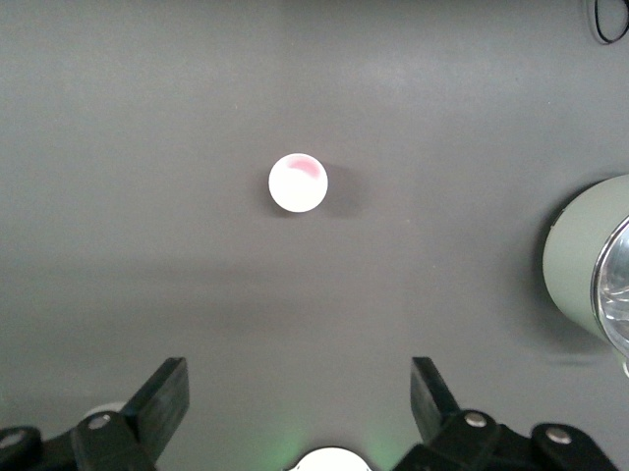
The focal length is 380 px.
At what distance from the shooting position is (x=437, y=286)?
2.012 feet

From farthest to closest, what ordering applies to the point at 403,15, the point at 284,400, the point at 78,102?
the point at 284,400, the point at 78,102, the point at 403,15

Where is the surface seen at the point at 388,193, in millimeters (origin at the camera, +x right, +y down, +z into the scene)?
(109, -66, 582)

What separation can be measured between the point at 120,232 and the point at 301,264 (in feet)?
0.964

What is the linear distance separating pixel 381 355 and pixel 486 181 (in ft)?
1.079

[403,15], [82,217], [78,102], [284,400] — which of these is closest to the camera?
[403,15]

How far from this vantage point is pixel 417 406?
0.457ft

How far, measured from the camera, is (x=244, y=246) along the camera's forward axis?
1.988 ft

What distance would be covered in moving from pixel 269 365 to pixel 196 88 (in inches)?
18.10

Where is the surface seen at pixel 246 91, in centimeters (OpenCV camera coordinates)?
(-10.4, -21.2, 55.3)

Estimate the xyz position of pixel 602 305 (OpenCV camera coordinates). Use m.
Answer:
(0.373, 0.090, 0.492)

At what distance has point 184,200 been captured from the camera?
592 millimetres

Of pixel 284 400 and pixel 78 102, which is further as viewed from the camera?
pixel 284 400

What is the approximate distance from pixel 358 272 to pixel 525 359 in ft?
1.067

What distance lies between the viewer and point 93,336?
64.8 centimetres

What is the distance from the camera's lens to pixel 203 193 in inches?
23.17

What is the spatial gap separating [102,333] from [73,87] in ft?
1.301

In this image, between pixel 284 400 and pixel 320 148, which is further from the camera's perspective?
pixel 284 400

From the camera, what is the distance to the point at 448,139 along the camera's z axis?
0.561 metres

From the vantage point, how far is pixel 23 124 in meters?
0.570

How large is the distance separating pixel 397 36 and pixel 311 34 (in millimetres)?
122

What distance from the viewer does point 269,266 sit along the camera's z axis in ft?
2.009

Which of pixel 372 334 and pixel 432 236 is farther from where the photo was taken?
pixel 372 334
